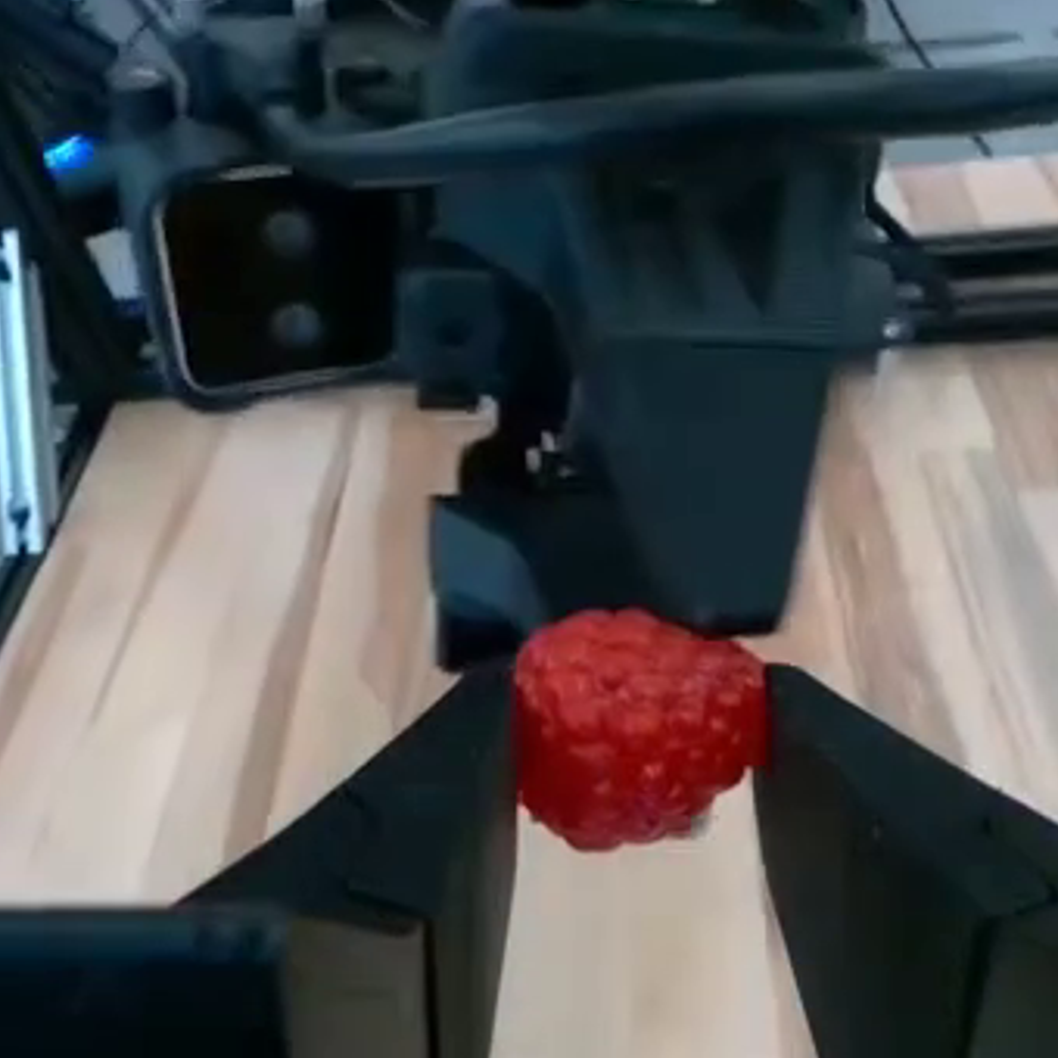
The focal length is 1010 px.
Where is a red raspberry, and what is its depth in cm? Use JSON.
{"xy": [642, 714], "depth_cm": 9.0}
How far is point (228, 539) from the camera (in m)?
0.473
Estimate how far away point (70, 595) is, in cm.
45.9
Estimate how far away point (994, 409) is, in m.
0.476
